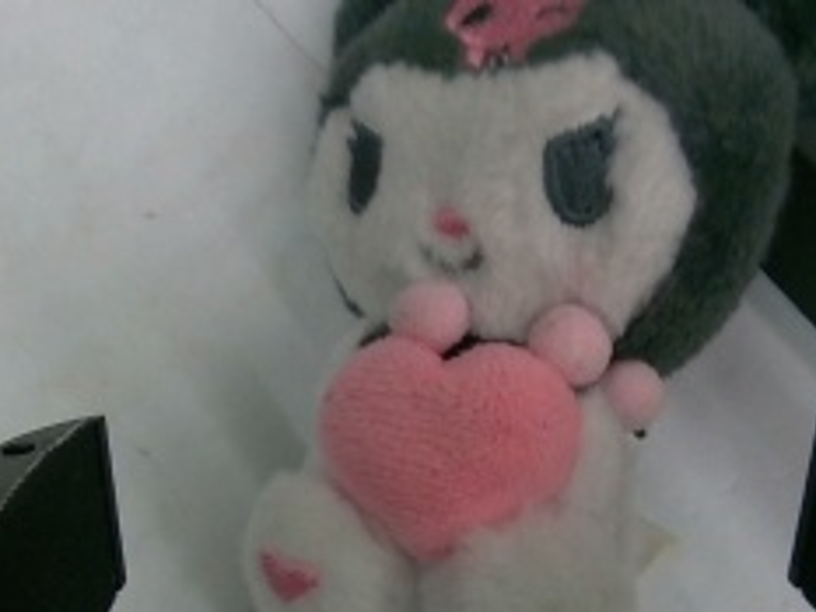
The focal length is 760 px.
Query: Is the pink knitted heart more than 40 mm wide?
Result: No.
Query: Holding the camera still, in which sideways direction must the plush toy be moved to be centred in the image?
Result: Left.
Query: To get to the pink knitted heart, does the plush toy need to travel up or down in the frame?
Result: Down.
